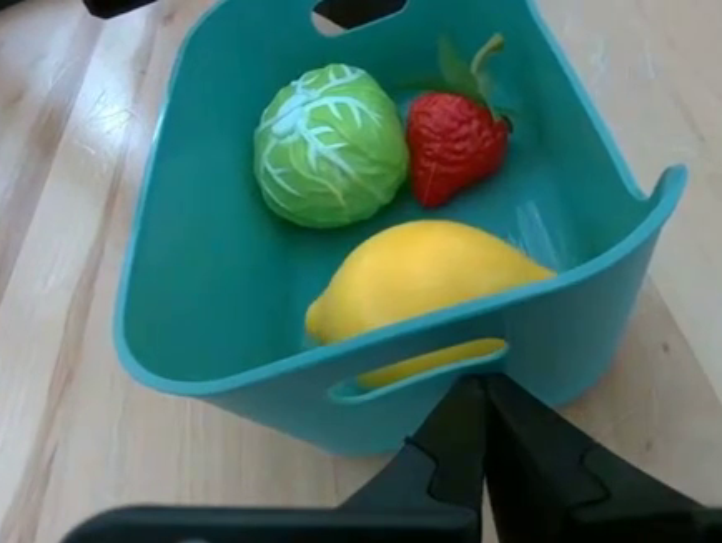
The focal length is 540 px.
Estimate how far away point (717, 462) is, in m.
0.117
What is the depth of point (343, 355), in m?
0.087
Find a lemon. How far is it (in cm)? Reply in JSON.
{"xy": [411, 287], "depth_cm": 11.7}
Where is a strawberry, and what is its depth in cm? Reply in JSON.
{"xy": [454, 137], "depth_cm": 15.9}
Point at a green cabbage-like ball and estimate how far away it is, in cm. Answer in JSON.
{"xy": [331, 145], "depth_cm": 15.3}
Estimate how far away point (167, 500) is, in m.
0.149
